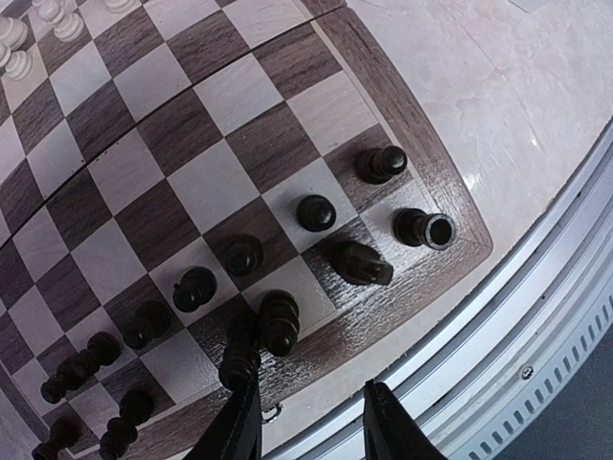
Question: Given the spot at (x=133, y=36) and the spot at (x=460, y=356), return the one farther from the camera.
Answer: The spot at (x=460, y=356) is farther.

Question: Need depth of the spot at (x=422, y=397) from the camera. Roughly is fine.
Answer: 18 centimetres, roughly.

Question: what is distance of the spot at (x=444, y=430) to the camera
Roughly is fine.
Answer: Approximately 18 centimetres.

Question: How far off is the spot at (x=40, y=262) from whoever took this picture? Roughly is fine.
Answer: It's roughly 13 centimetres from the lens.

